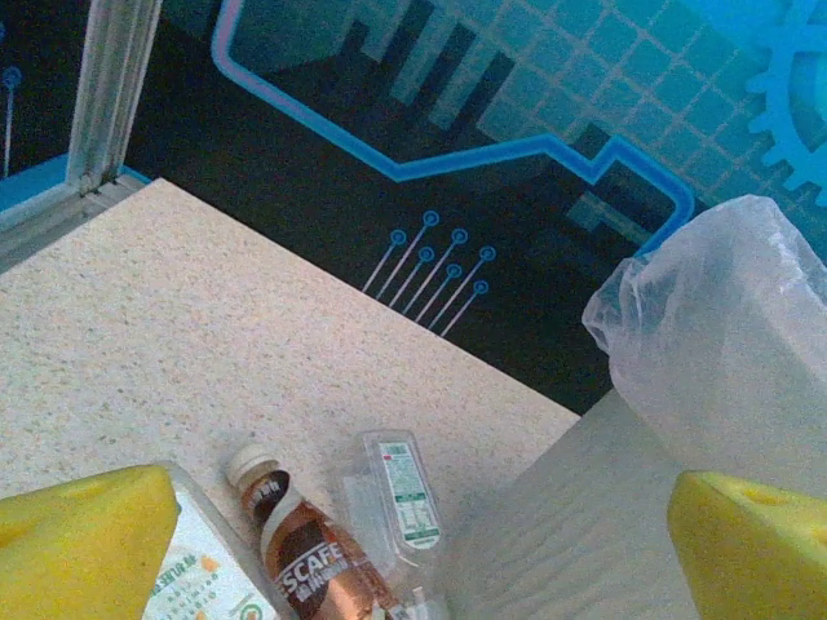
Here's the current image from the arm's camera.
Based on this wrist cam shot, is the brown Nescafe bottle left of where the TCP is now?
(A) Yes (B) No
A
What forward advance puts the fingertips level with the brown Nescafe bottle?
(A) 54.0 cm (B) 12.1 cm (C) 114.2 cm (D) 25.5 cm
B
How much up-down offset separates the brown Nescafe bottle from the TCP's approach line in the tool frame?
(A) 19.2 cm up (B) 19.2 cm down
B
